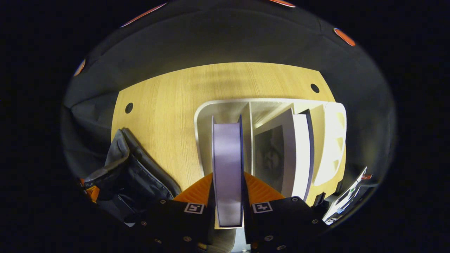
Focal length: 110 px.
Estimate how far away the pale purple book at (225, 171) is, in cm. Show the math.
Real size ≈ 3.6 cm
Opposite edges: (212, 172), (243, 171)
Size in the image = √((243 − 212)² + (172 − 171)²) = 31 px
Distance = focal length × real size ÷ size in the image = 110 × 3.6 ÷ 31 = 12.8 cm
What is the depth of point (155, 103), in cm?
35.1
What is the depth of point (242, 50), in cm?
28.4
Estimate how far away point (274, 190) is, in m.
0.092
